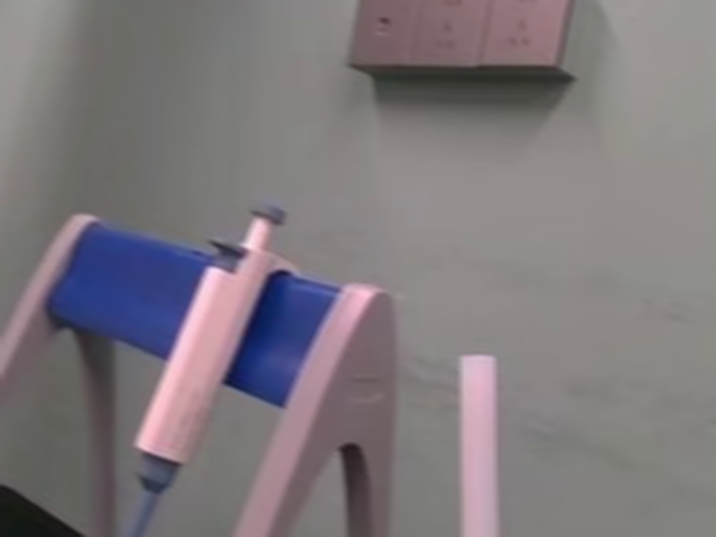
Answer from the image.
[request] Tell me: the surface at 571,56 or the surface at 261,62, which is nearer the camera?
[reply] I'd say the surface at 571,56.
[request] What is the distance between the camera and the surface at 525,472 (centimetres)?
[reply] Roughly 78.1 cm from the viewpoint.
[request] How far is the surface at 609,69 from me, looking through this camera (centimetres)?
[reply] It's roughly 77.6 cm from the lens.
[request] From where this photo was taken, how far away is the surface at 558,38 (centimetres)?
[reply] The surface at 558,38 sits about 77.1 cm away.
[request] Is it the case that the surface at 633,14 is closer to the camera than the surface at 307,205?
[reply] yes
